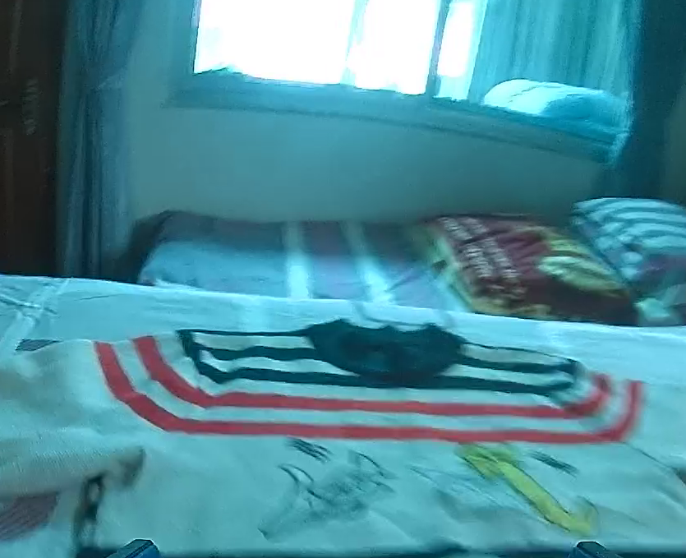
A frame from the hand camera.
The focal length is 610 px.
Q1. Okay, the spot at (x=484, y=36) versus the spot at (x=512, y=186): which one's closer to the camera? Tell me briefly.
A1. The spot at (x=512, y=186) sits closer.

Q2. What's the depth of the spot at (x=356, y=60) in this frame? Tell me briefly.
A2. It's about 2.10m away.

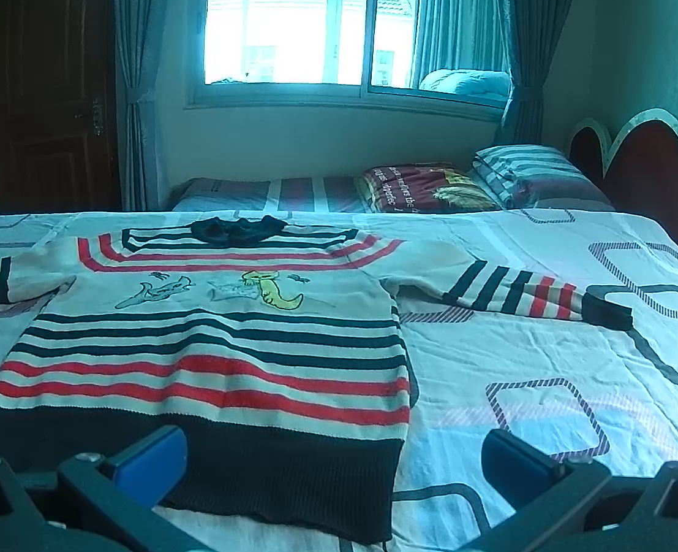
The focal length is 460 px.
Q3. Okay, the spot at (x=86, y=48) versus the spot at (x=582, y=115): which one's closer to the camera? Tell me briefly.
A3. The spot at (x=86, y=48) sits closer.

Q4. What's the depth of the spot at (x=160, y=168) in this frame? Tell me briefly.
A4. It's about 2.06m away.

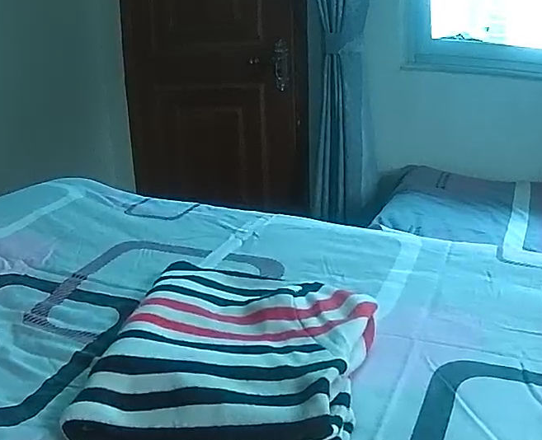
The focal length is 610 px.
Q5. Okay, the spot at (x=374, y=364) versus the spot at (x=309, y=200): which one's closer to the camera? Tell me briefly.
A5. The spot at (x=374, y=364) sits closer.

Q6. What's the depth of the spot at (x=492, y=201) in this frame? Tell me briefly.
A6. It's about 1.87m away.

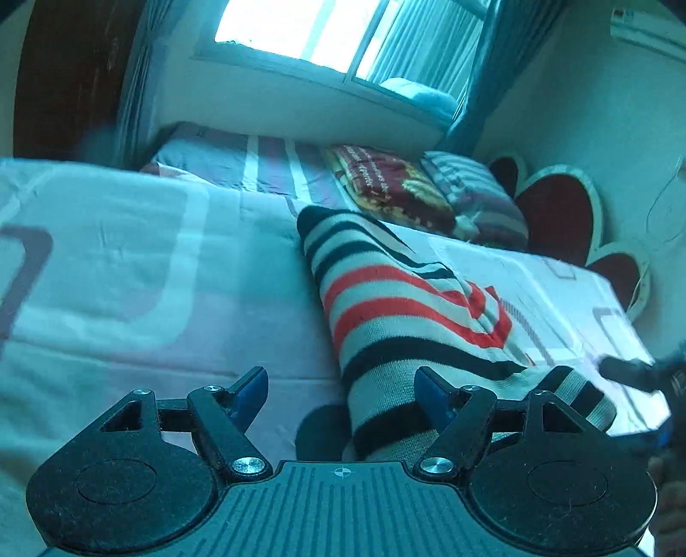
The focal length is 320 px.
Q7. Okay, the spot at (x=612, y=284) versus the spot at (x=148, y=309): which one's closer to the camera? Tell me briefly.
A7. The spot at (x=148, y=309) sits closer.

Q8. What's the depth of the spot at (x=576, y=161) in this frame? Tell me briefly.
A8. It's about 1.40m away.

